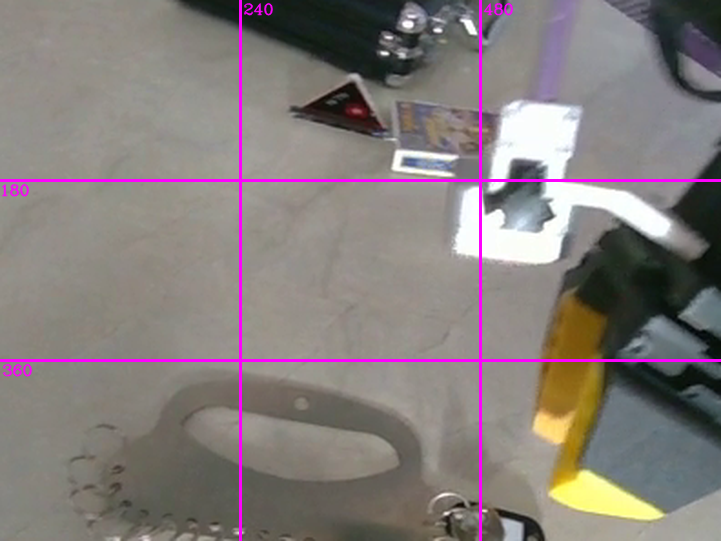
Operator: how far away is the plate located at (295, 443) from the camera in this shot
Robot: around 33.8cm
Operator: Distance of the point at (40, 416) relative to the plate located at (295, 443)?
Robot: around 11.5cm
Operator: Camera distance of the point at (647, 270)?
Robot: around 22.3cm
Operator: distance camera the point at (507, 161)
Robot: around 21.8cm
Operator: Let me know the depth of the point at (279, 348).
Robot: around 37.3cm
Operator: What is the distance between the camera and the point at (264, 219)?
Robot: around 43.6cm
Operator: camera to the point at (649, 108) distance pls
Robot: around 60.4cm
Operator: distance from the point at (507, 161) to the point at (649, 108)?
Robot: around 44.8cm
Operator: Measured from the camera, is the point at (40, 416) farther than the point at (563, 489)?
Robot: yes
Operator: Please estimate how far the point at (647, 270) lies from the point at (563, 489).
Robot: around 7.9cm
